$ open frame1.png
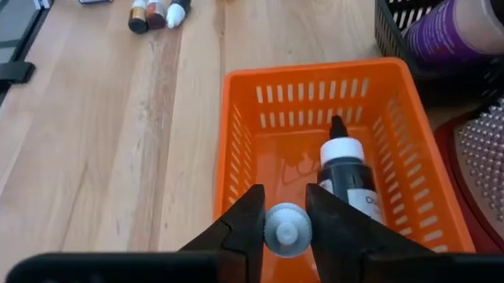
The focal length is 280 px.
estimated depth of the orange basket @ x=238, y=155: 17.5cm
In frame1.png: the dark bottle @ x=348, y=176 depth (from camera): 15.6cm
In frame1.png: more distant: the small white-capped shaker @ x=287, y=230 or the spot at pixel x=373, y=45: the spot at pixel x=373, y=45
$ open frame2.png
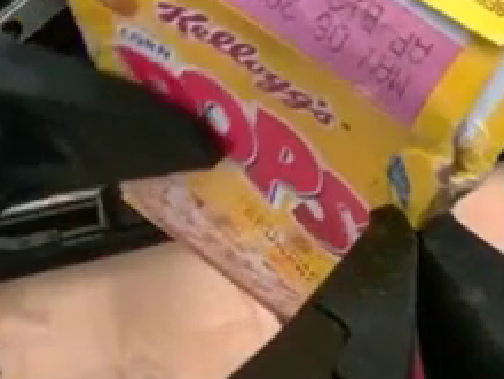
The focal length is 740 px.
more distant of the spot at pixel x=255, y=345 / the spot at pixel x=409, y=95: the spot at pixel x=255, y=345
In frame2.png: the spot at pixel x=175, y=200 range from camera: 15.6cm
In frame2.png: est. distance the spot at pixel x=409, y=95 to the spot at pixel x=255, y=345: 46.1cm
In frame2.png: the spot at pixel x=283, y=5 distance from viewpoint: 10.0cm
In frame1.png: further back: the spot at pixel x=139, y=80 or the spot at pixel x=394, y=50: the spot at pixel x=139, y=80
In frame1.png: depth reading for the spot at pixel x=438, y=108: 20.8cm
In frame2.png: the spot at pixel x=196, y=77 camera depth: 12.5cm
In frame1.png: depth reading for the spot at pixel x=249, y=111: 19.9cm
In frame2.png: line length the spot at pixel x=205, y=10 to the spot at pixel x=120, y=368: 46.0cm
